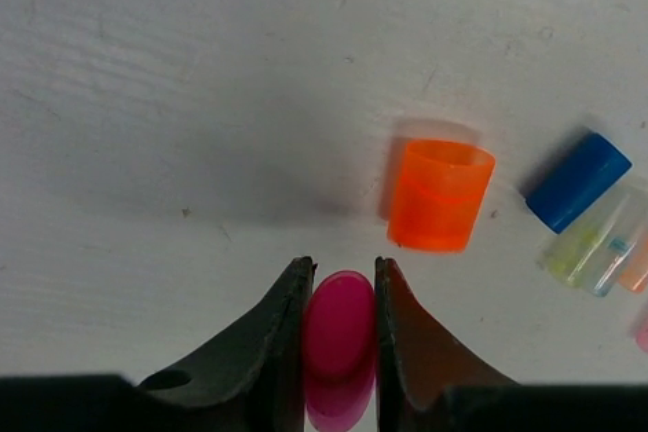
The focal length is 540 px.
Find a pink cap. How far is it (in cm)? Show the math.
Location: (339, 317)
Edges: (338, 273), (338, 380)
Size in the image = 380 - 273 = 107 px
True size: about 2.6 cm
Distance from the camera = focal length * true size / size in the image = 540 * 2.6 / 107 = 13.1 cm
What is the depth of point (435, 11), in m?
0.141
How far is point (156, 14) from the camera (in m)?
0.130
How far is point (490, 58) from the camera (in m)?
0.149
